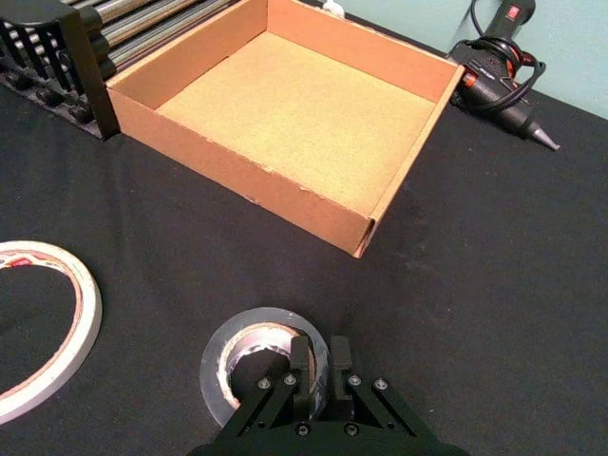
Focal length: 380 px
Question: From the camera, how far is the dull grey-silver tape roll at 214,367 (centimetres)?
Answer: 17.7 cm

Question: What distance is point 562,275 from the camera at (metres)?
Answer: 0.251 m

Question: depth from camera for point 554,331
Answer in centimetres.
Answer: 22.5 cm

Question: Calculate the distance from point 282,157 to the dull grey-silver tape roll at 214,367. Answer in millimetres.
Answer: 162 mm

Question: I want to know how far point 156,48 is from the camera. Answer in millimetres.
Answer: 277 mm

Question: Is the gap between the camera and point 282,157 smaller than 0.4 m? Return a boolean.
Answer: True

